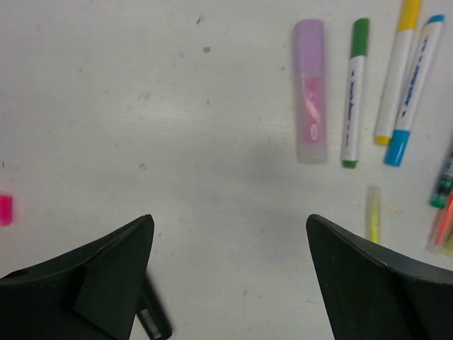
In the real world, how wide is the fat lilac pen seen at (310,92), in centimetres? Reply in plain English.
The estimated width of the fat lilac pen seen at (310,92) is 2.5 centimetres.
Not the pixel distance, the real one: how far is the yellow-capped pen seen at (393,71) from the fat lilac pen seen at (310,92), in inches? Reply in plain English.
The distance of the yellow-capped pen seen at (393,71) from the fat lilac pen seen at (310,92) is about 2.7 inches.
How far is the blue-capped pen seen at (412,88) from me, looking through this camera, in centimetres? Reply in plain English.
Along the camera's viewing axis, the blue-capped pen seen at (412,88) is 22.3 centimetres out.
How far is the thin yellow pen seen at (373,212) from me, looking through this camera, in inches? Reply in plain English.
Measured from the camera, the thin yellow pen seen at (373,212) is 9.5 inches away.
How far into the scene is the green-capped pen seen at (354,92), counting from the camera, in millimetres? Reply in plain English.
The green-capped pen seen at (354,92) appears at a camera distance of 233 millimetres.
